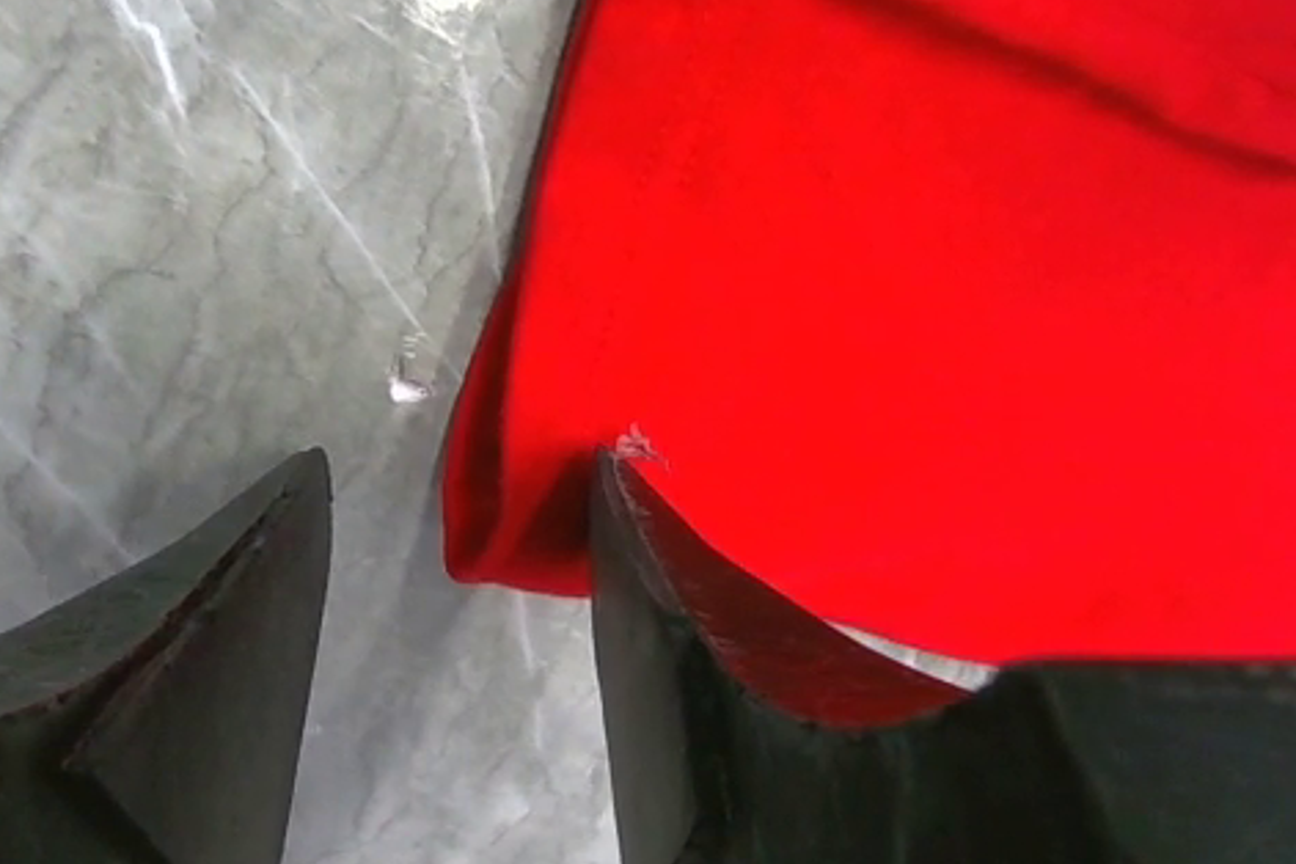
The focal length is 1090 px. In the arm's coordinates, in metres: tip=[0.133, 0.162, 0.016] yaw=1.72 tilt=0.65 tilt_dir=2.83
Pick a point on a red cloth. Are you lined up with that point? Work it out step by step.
Red cloth: pixel (939, 240)
Where the gripper would land if lowered straight down: (433, 452)
Offset right in the image ≈ 0.081 m
Offset up in the image ≈ 0.027 m
Image right, in the arm's axes = (cos(yaw), sin(yaw)) = (cos(1.72), sin(1.72)) = (-0.149, 0.989)
Image up, in the arm's axes = (-sin(yaw), cos(yaw)) = (-0.989, -0.149)
Move = offset right × image right + offset up × image up = 0.081 × (-0.149, 0.989) + 0.027 × (-0.989, -0.149) = (-0.039, 0.076) m
New position = tip + move = (0.133, 0.162) + (-0.039, 0.076) = (0.094, 0.238) m
Distance to move = √((-0.039)² + 0.076²) = 0.085 m
Lined up (within 0.02 m)? 0.085 ≥ 0.02, so no
